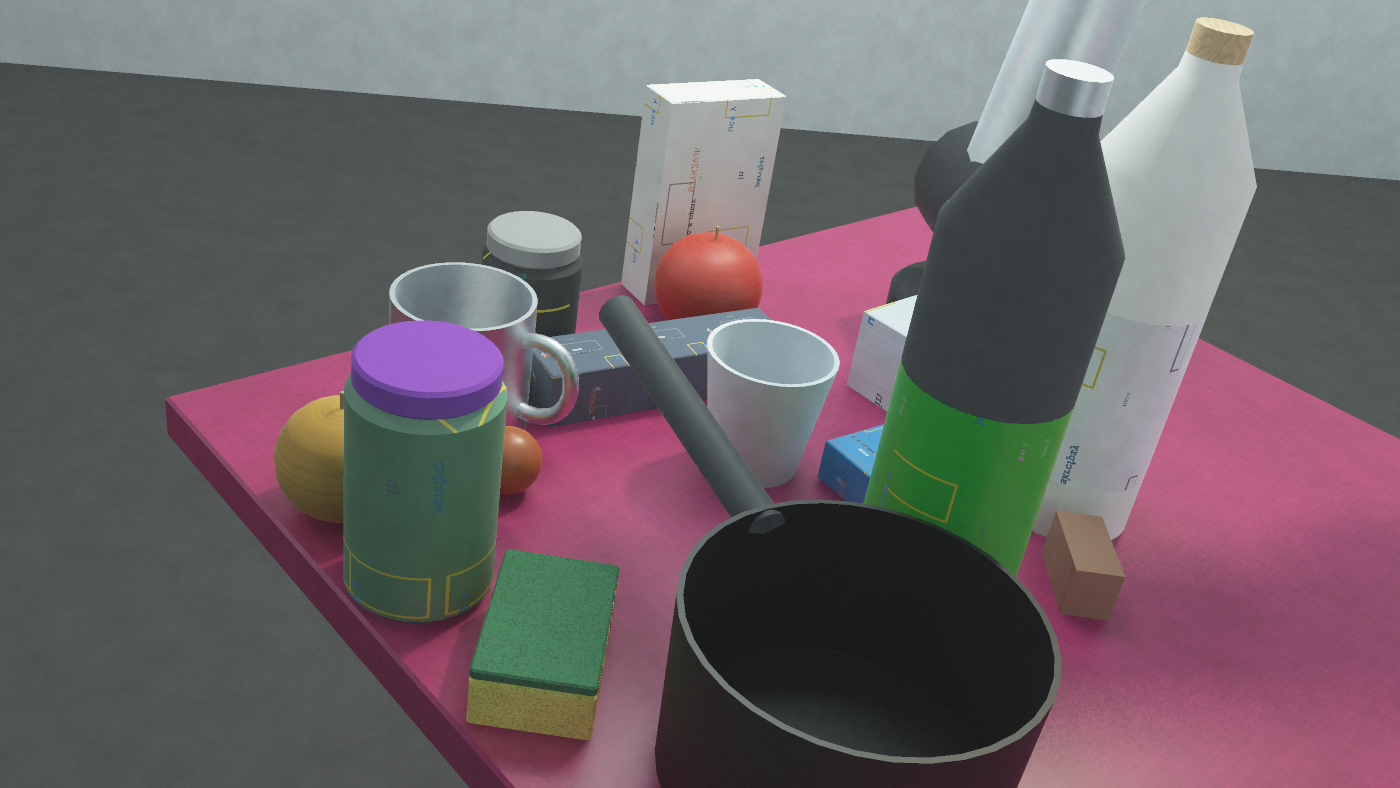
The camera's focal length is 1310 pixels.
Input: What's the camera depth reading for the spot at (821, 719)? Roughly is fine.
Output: Approximately 64 cm.
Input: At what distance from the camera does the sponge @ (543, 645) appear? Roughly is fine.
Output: Around 62 cm.
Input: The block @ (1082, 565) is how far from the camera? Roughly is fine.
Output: 74 cm or so.
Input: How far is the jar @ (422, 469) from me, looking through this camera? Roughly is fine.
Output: About 61 cm from the camera.
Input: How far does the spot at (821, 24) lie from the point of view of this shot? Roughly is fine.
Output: Estimated at 317 cm.
